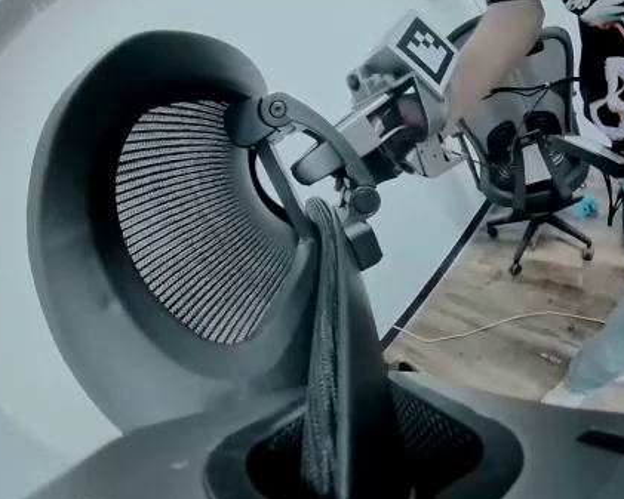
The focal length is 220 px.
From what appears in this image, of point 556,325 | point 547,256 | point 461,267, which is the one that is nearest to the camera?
point 556,325

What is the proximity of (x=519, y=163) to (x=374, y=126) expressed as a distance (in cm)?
84.2

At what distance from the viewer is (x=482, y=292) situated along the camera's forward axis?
94.0 centimetres

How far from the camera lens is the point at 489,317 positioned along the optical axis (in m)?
0.818

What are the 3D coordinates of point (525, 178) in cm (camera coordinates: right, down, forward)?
(79.3, -29.8, 60.3)

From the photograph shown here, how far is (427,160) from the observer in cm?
20.4

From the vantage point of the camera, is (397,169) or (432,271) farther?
(432,271)

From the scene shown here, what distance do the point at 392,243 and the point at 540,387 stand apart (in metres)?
0.932

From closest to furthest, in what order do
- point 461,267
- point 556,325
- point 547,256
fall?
point 556,325 < point 547,256 < point 461,267

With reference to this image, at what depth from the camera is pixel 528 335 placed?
0.623 metres

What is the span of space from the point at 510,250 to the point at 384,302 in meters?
0.808

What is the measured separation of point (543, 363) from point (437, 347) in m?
0.490

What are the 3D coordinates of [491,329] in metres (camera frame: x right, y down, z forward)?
(0.807, 0.362, 0.773)

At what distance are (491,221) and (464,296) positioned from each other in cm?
55.7

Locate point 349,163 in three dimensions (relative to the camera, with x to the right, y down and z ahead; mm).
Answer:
(33, -82, 205)

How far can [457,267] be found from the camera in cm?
118.4

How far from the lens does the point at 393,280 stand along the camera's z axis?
1124 millimetres

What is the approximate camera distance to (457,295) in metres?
1.046

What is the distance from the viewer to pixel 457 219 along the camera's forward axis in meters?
1.229

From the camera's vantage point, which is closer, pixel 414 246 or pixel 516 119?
pixel 516 119

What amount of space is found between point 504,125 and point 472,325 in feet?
2.952

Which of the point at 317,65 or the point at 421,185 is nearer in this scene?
the point at 317,65

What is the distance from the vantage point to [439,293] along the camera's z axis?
1143 mm
